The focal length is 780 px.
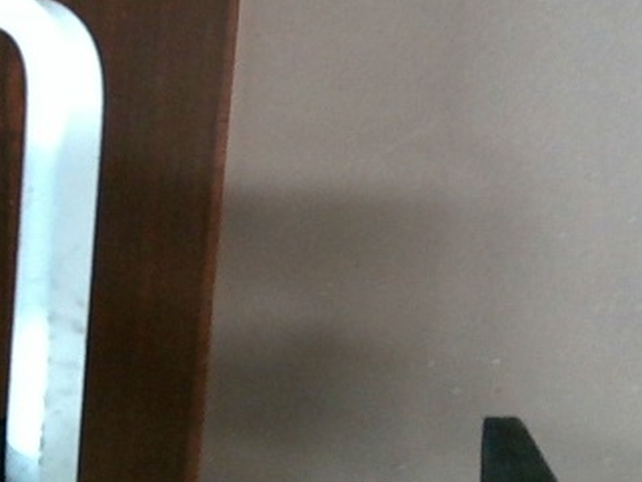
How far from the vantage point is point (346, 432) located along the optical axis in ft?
0.93

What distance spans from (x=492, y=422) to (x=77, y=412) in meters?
0.08

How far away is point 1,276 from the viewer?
163 mm

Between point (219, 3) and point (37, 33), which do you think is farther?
point (219, 3)

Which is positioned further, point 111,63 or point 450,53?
point 450,53

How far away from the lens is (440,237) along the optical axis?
265mm

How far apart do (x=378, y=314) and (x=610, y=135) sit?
97 millimetres

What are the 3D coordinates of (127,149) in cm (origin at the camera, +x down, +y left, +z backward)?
(-2.6, 5.5, -21.7)

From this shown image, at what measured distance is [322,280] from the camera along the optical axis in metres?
0.28

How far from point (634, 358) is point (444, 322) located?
6.0cm

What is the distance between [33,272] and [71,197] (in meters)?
0.01

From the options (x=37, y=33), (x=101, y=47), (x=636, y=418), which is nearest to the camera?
(x=37, y=33)

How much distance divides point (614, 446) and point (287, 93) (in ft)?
0.52

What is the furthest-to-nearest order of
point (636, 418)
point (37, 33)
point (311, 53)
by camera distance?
1. point (311, 53)
2. point (636, 418)
3. point (37, 33)

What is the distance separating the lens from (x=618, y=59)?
0.787ft

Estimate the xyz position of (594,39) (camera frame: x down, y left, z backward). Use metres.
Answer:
(-0.064, -0.086, -0.241)

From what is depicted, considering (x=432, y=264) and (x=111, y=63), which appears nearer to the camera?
(x=111, y=63)

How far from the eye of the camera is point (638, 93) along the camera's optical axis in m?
0.24

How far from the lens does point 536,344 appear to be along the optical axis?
25.9 centimetres

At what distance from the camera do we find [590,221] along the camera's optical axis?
249 millimetres

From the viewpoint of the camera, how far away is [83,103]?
5.13 inches

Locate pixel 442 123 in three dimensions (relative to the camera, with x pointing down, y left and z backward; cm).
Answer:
(-4.0, -4.1, -26.0)

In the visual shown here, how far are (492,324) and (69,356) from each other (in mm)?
161
